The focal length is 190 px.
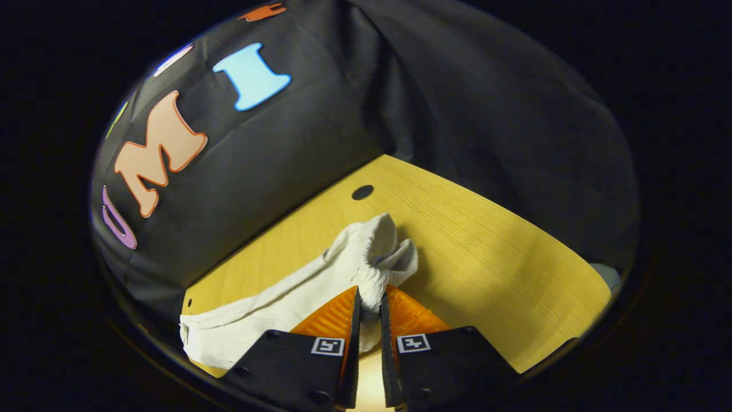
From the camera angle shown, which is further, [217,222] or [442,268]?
[217,222]

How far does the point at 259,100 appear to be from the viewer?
1.077ft

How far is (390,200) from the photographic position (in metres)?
0.35

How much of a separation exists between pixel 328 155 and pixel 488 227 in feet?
1.51

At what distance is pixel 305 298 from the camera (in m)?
0.21

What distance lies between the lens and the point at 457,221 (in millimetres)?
228

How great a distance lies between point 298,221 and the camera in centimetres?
44.4

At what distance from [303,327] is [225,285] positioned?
1.526 ft

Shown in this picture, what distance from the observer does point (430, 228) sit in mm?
242

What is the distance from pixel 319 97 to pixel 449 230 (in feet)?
1.56

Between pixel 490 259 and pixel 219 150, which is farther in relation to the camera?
pixel 219 150

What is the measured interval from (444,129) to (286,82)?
490 mm

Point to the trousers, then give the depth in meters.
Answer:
(274, 309), 0.208 meters

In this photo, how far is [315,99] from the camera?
0.39 meters

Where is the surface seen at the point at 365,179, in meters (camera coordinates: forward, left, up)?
(0.479, 0.004, 0.094)

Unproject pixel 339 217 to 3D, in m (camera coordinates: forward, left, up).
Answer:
(0.375, 0.058, -0.017)

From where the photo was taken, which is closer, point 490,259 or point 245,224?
point 490,259

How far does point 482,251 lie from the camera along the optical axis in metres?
0.17
